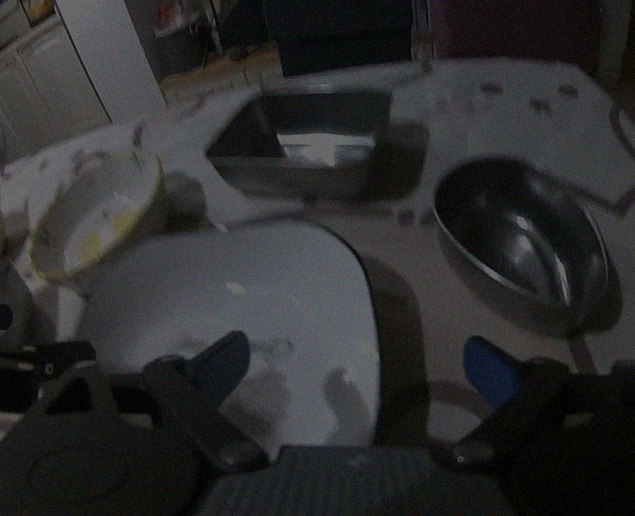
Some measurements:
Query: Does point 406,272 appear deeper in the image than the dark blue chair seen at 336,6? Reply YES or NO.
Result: NO.
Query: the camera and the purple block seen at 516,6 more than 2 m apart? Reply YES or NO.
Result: NO.
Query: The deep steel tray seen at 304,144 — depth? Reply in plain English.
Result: The deep steel tray seen at 304,144 lies at roughly 0.352 m from the camera.
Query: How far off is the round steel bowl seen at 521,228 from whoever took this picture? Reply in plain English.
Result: The round steel bowl seen at 521,228 is at a depth of 0.231 m.
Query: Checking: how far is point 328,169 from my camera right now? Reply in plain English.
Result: Looking through the camera, point 328,169 is about 0.256 m away.
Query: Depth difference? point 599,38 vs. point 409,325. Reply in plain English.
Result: The extra depth of point 599,38 over point 409,325 is 1.229 m.
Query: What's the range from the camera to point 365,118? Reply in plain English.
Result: The range from the camera to point 365,118 is 0.322 m.
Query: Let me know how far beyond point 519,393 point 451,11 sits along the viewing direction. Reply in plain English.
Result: Point 451,11 is more remote from the camera than point 519,393 by 1.233 m.
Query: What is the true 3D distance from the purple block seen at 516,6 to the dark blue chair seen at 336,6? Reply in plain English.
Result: The distance from the purple block seen at 516,6 to the dark blue chair seen at 336,6 is 0.973 m.
